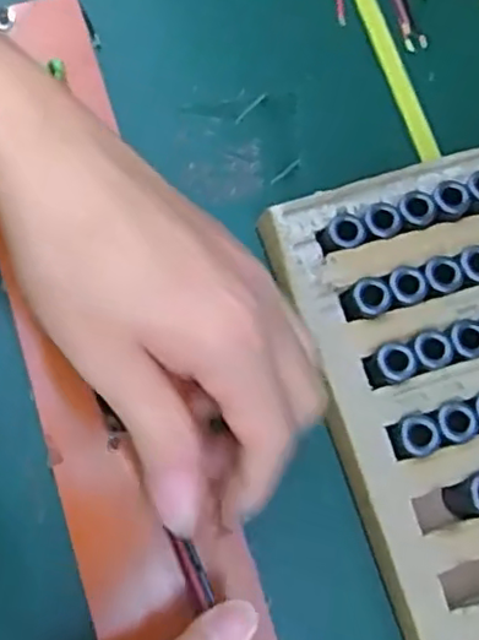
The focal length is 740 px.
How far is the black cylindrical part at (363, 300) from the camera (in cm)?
32.9
